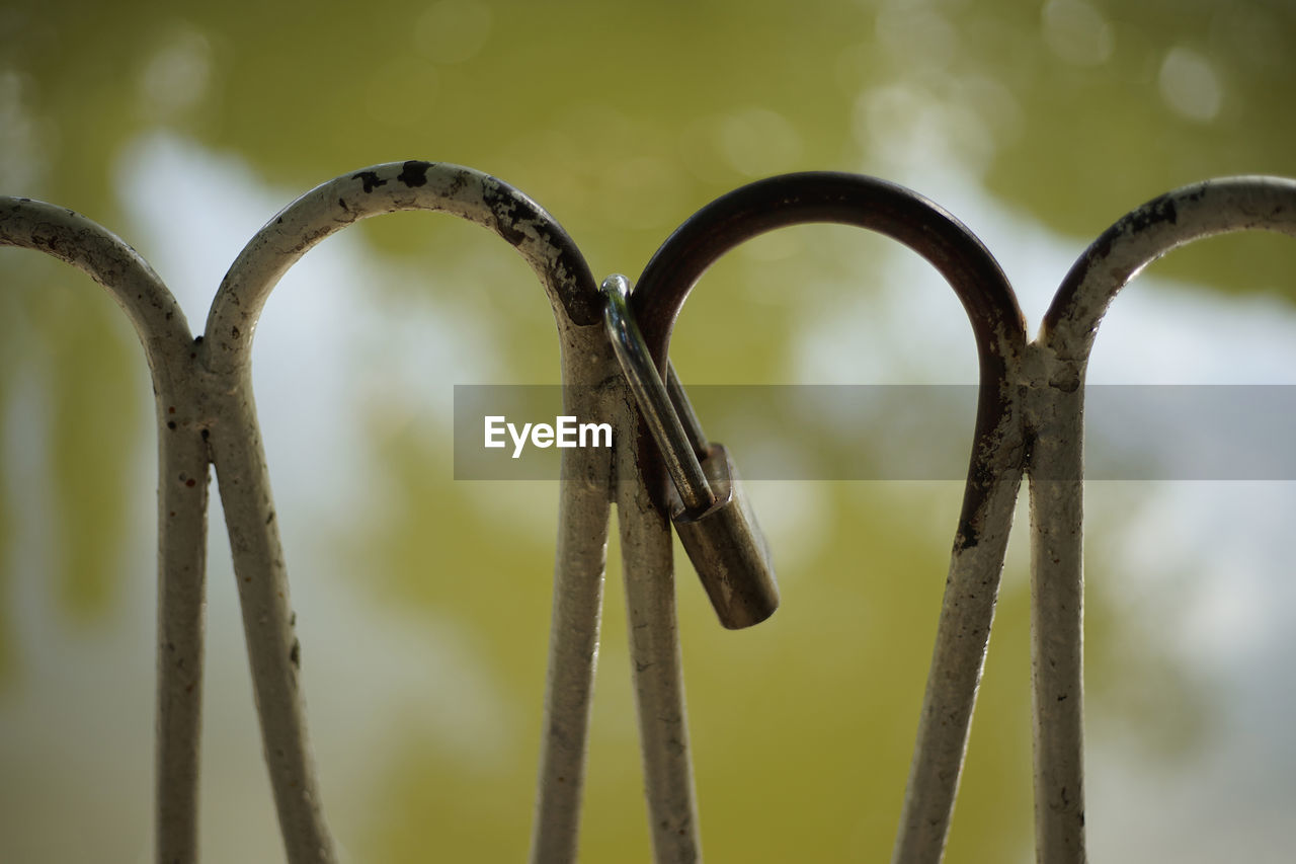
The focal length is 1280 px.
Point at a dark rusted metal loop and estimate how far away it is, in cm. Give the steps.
Pixel: (840, 211)
Edges: (661, 245), (999, 268)
Span in pixels = sqrt((999 - 661)^2 + (268 - 245)^2) = 339 px
Physical span ≈ 6.9 cm
Depth = focal length * physical span / span in pixels = 1280 * 6.9 / 339 = 26.1 cm
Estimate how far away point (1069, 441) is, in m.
0.269
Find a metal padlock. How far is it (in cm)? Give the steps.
Pixel: (697, 480)
Edges: (608, 278), (758, 623)
Span in pixels = sqrt((758 - 608)^2 + (623 - 278)^2) = 376 px
Physical span ≈ 8.1 cm
Depth = focal length * physical span / span in pixels = 1280 * 8.1 / 376 = 27.6 cm
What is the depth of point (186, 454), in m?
0.291
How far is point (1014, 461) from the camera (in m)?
0.273
